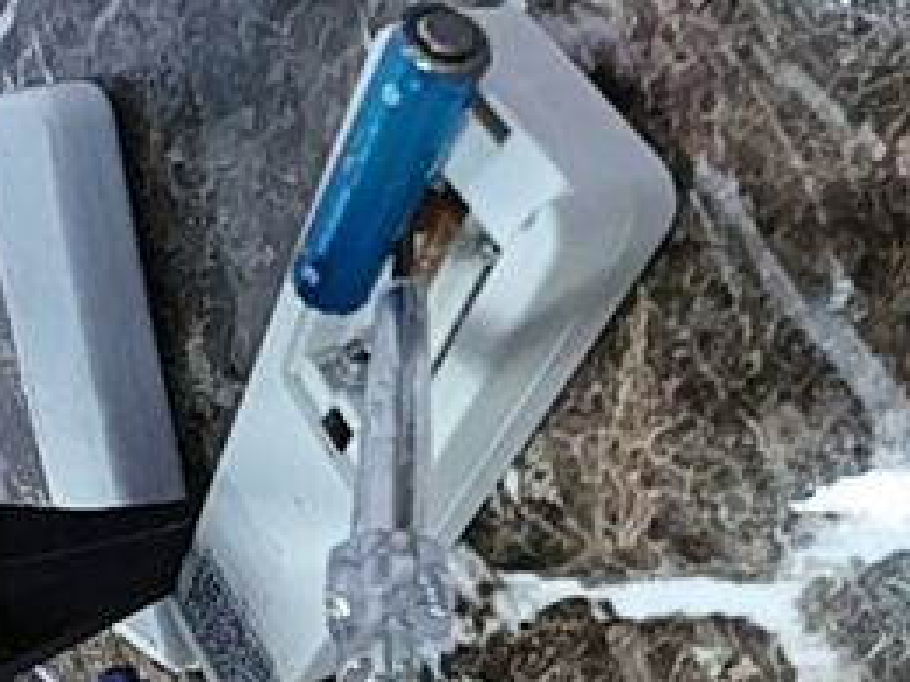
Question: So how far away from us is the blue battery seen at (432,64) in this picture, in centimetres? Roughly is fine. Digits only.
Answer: 12

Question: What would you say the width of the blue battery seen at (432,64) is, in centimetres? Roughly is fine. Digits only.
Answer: 1

